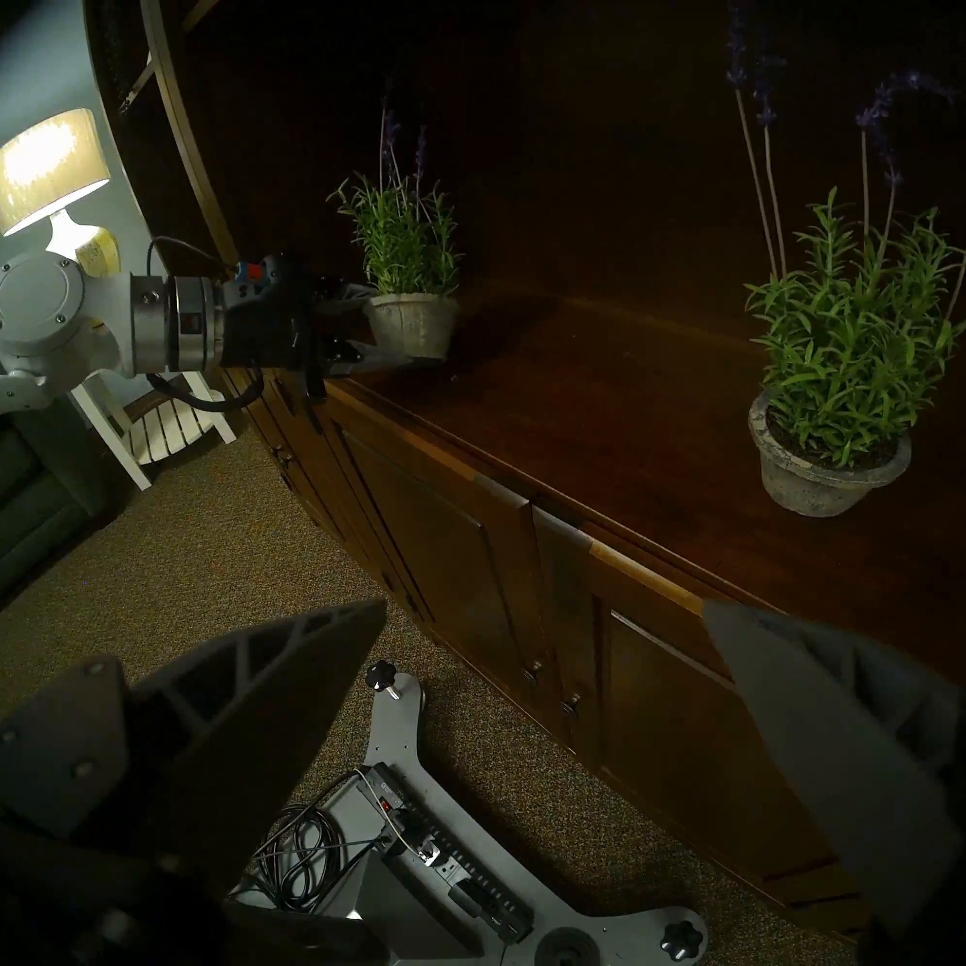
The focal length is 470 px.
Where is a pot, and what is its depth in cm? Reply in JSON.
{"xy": [410, 326], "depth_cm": 44.5}
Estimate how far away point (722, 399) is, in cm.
41.7
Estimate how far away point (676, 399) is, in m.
0.424
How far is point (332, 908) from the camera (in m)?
0.587
